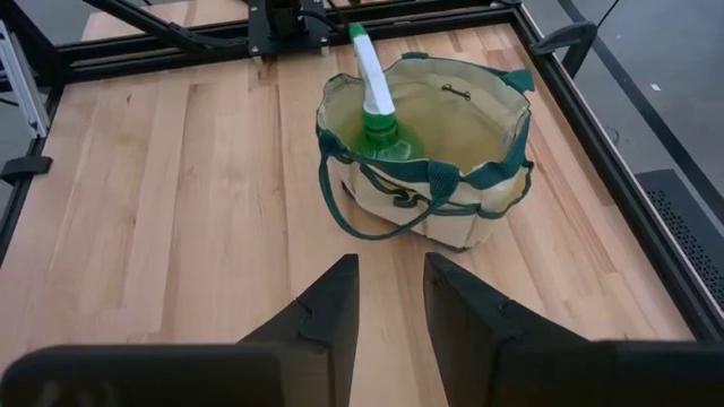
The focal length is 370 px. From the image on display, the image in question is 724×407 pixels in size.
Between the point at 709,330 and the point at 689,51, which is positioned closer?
the point at 709,330

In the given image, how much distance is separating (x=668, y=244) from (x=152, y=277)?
56.6 cm

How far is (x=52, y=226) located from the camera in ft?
1.461

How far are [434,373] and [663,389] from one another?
1.140 feet

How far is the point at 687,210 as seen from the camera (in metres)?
0.596

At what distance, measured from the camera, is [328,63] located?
57.3cm

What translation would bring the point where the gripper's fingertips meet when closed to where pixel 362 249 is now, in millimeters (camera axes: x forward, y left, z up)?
(306, 6, -31)

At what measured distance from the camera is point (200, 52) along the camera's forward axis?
1.872 feet

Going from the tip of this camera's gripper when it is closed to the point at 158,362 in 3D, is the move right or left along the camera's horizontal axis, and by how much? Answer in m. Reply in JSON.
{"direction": "left", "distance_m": 0.029}

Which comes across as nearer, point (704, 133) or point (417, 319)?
point (417, 319)

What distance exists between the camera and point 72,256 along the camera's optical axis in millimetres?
424

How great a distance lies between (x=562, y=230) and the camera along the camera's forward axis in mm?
418

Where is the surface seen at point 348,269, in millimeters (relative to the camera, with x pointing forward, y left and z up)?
(89, 2, -16)

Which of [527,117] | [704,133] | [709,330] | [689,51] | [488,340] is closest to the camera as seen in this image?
[488,340]

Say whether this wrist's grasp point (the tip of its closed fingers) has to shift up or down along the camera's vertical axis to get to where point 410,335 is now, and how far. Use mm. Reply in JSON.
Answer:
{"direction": "down", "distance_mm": 112}

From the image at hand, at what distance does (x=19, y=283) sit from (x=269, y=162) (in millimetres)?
312

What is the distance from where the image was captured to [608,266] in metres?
0.395

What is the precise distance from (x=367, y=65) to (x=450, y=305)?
0.282 m

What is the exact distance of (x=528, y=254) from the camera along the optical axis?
405mm

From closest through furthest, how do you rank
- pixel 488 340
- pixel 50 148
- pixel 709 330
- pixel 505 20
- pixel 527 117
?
1. pixel 488 340
2. pixel 527 117
3. pixel 709 330
4. pixel 50 148
5. pixel 505 20

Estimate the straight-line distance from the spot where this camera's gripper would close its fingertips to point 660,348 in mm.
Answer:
77

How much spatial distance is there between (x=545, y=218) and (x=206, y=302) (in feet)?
1.291

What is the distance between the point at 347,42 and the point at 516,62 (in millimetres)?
266

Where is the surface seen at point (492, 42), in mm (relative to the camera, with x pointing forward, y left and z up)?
(585, -215, 263)

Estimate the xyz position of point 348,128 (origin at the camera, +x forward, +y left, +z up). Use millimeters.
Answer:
(362, 10, 76)

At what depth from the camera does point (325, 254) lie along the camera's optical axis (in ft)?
1.358
